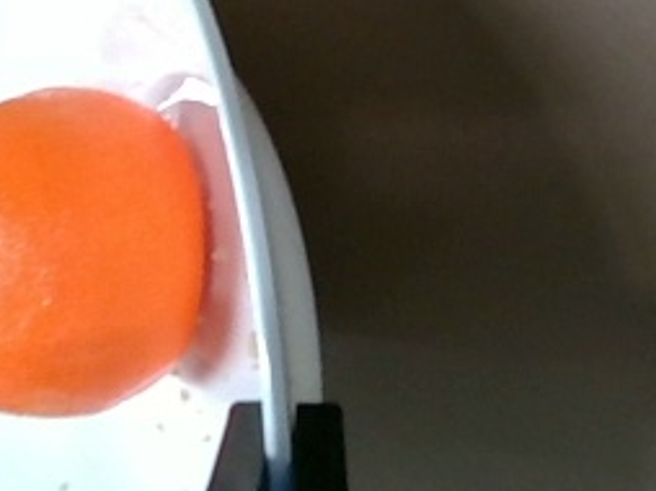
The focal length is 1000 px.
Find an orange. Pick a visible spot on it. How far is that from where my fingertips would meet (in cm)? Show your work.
Where the fingertips would meet: at (294, 466), depth ≈ 16.4 cm
Orange: at (63, 254), depth ≈ 18.4 cm
Ahead = object depth - fingertip depth = 18.4 - 16.4 = 2.0 cm
Right of the fingertips ≈ -4.4 cm
Down from the fingertips ≈ -3.2 cm
Distance = √(ahead² + right² + down²) = √(2.0² + (-4.4)² + (-3.2)²) = 5.8 cm
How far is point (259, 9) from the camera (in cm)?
23.6
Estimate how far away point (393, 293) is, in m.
0.235
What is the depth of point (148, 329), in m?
0.193
